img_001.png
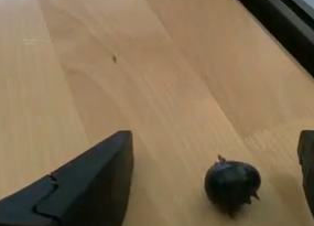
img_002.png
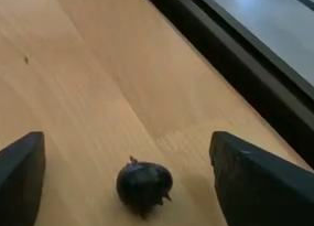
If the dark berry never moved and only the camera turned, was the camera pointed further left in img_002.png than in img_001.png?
No.
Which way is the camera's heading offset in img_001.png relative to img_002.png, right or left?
Left.
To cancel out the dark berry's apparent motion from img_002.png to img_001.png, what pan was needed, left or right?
Right.
